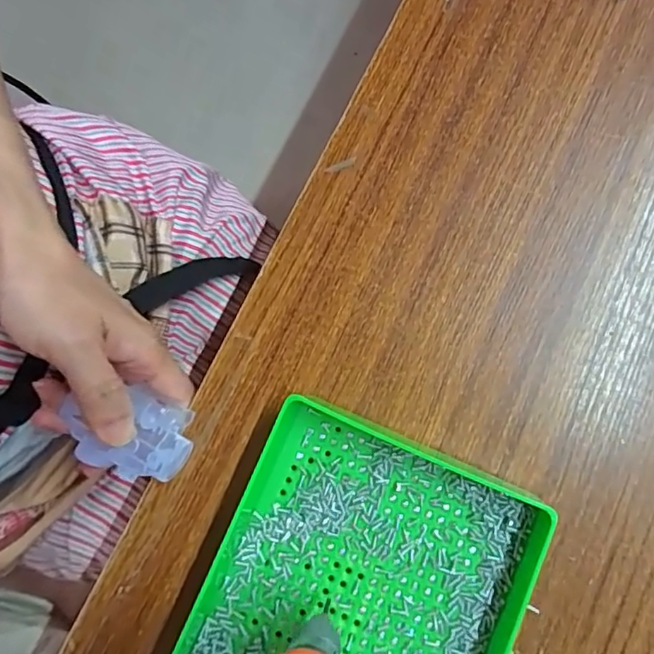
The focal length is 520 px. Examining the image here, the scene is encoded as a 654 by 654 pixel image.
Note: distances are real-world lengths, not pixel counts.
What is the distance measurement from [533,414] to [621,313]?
3.11 inches

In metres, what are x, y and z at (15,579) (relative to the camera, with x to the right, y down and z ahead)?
(-0.278, 0.227, 0.572)

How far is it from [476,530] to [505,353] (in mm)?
95

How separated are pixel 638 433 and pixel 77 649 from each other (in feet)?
1.07

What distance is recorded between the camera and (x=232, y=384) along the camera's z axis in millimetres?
323

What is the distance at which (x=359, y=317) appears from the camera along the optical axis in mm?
312

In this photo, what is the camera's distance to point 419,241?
1.011ft

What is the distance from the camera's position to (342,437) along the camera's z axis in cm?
29.8

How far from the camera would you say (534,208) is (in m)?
0.30

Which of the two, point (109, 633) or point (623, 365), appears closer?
point (623, 365)

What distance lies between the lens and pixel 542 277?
0.962 ft

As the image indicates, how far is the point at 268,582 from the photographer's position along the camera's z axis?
0.977 feet

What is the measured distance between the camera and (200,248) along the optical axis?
43.6 centimetres

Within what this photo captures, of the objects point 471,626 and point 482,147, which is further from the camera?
point 482,147

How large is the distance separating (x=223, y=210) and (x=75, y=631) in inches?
11.53

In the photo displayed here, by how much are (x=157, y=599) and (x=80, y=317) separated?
160 mm

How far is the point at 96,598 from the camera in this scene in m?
0.33

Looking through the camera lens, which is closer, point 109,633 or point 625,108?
point 625,108

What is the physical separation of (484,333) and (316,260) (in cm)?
11.0

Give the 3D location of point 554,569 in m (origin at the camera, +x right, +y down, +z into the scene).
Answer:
(0.125, 0.130, 0.282)

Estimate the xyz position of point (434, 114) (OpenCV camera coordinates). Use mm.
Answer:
(69, -136, 312)
